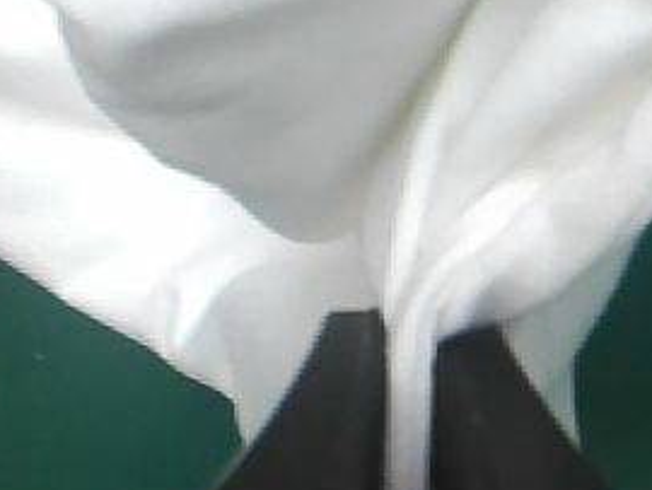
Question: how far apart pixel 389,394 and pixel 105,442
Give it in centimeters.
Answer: 25.5 centimeters

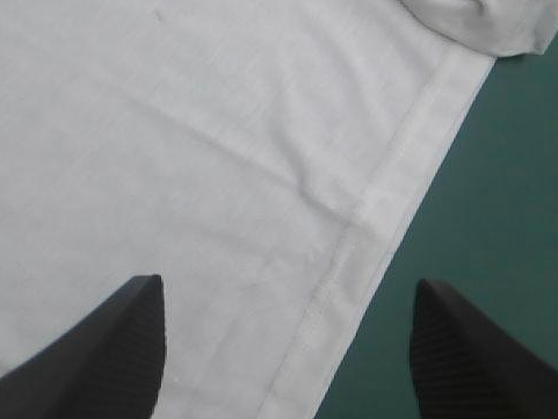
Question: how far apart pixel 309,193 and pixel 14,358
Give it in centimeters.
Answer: 14.7 centimeters

